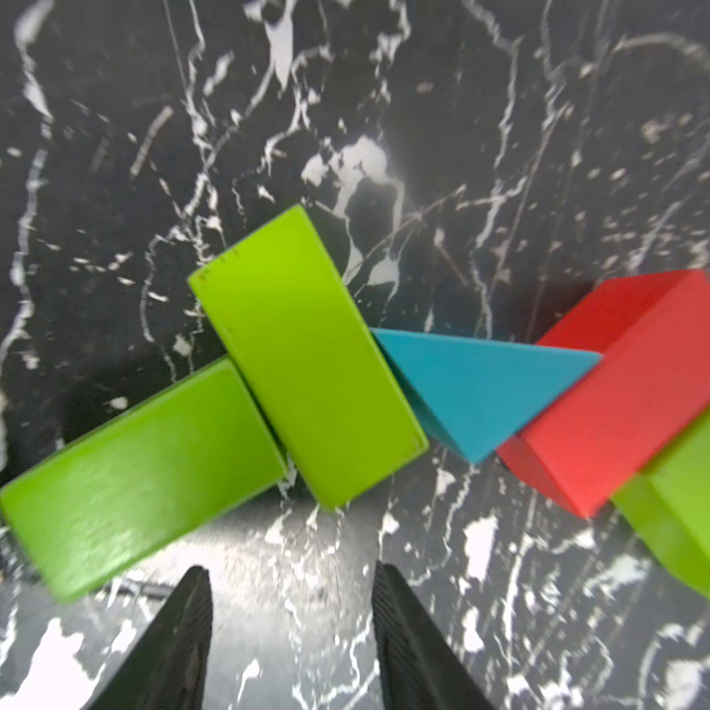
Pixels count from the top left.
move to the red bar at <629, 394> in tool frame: 7.9 centimetres to the right, 3.6 centimetres up, 2.5 centimetres forward
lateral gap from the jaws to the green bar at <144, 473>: 4.1 centimetres to the left
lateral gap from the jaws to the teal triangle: 3.8 centimetres to the right
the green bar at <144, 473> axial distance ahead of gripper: 0.9 centimetres
